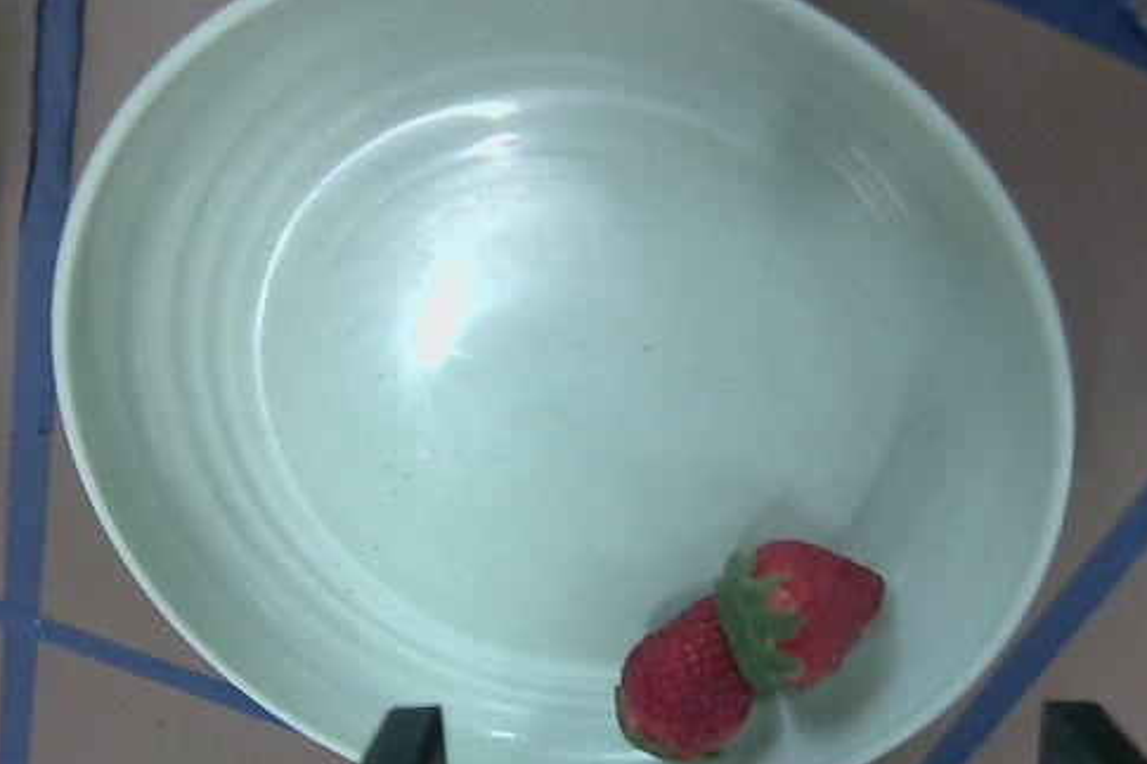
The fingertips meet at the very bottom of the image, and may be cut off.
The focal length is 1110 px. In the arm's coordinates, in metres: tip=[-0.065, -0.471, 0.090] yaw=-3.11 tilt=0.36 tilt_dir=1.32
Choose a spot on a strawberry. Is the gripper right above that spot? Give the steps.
Strawberry: at (798, 604)
Going straight down, the gripper lands at: (764, 448)
Gap right in the image ≈ 0.008 m
Gap up in the image ≈ -0.023 m
Image right, in the arm's axes = (cos(yaw), sin(yaw)) = (cos(-3.11), sin(-3.11)) = (-1.000, -0.032)
Image up, in the arm's axes = (-sin(yaw), cos(yaw)) = (0.032, -1.000)
Move = gap right · image right + gap up · image up = 0.008 · (-1.000, -0.032) + (-0.023) · (0.032, -1.000) = (-0.009, 0.023) m
Goal = tip + move = (-0.065, -0.471) + (-0.009, 0.023) = (-0.074, -0.448) m
Length of the move = √((-0.009)² + 0.023²) = 0.025 m
Lined up (within 0.02 m)? 0.025 ≥ 0.02, so no
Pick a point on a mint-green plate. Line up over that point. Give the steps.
Mint-green plate: at (519, 273)
Going straight down, the gripper lands at: (764, 448)
Gap right in the image ≈ -0.047 m
Gap up in the image ≈ 0.037 m
Image right, in the arm's axes = (cos(yaw), sin(yaw)) = (cos(-3.11), sin(-3.11)) = (-1.000, -0.032)
Image up, in the arm's axes = (-sin(yaw), cos(yaw)) = (0.032, -1.000)
Move = gap right · image right + gap up · image up = -0.047 · (-1.000, -0.032) + 0.037 · (0.032, -1.000) = (0.048, -0.035) m
Goal = tip + move = (-0.065, -0.471) + (0.048, -0.035) = (-0.017, -0.506) m
Length of the move = √(0.048² + (-0.035)²) = 0.059 m
Already lined up (within 0.02 m)? 0.059 ≥ 0.02, so no
